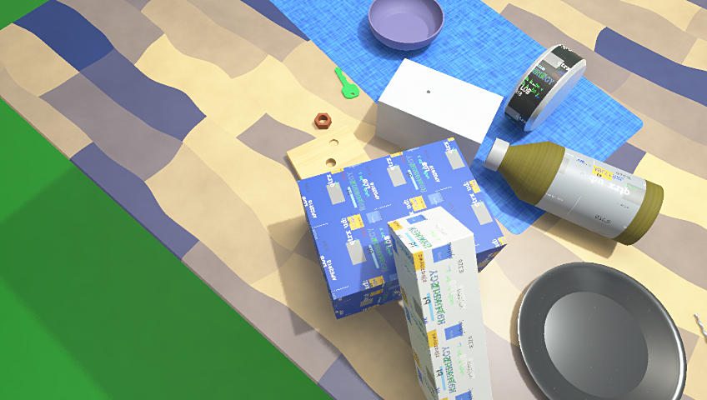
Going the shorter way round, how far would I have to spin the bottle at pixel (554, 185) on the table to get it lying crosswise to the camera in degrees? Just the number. 28
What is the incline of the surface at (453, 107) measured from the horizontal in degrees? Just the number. 0
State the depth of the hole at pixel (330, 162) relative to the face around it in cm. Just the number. 0.8
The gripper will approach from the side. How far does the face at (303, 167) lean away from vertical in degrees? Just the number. 90
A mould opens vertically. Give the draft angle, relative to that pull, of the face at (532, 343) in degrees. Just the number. 67
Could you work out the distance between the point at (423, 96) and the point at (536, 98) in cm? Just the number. 10.5
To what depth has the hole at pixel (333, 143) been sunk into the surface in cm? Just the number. 0.3
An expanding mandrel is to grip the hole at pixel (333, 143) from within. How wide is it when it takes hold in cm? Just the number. 1.0
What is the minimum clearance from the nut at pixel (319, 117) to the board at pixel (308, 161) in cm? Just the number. 1.1
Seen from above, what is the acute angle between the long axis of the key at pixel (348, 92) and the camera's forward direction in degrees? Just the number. 26
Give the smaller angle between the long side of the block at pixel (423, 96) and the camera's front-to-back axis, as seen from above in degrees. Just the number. 63
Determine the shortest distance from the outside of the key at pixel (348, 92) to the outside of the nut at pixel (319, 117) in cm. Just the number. 3.4
